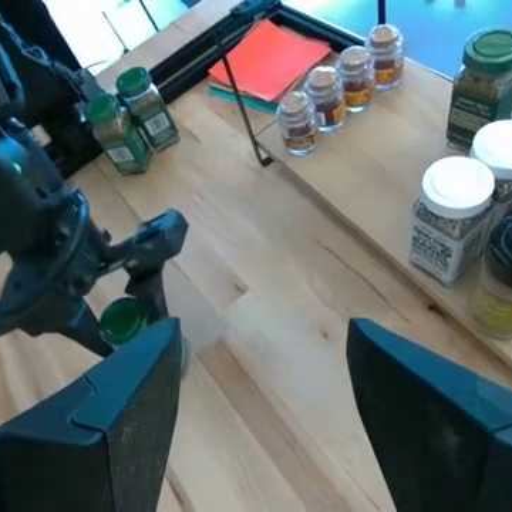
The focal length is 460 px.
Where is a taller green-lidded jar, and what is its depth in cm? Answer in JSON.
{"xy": [137, 90], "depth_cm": 57.0}
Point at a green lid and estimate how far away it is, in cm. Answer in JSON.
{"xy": [494, 47], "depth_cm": 36.2}
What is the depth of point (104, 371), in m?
0.077
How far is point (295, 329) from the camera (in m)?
0.454
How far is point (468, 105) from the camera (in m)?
0.401
